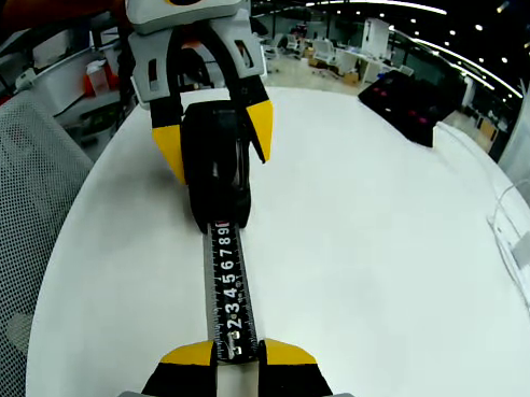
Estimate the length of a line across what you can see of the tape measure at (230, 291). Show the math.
Physical span ≈ 2.3 cm
Edge pixels: (212, 294), (248, 289)
Span in pixels = √((248 − 212)² + (294 − 289)²) = 36 px
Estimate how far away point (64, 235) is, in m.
0.182
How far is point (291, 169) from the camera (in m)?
0.237
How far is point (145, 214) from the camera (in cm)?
19.8
